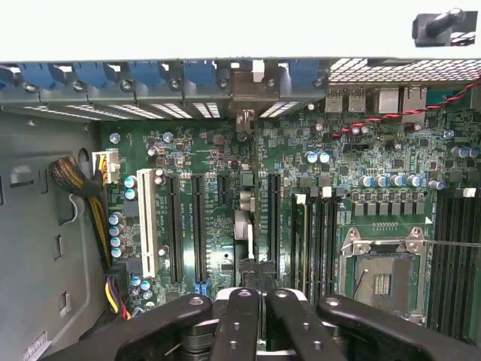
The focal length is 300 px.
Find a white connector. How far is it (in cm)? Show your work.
Pixel: (146, 187)
Edge pixels: (145, 169), (150, 276)
Apparent size = sqrt((150 - 145)^2 + (276 - 169)^2) = 107 px
Real size: about 8.5 cm
Depth = focal length * real size / apparent size = 300 * 8.5 / 107 = 23.8 cm
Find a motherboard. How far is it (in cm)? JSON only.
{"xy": [318, 197], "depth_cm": 23.4}
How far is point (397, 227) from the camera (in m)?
0.25
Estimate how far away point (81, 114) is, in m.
0.17
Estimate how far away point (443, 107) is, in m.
0.24
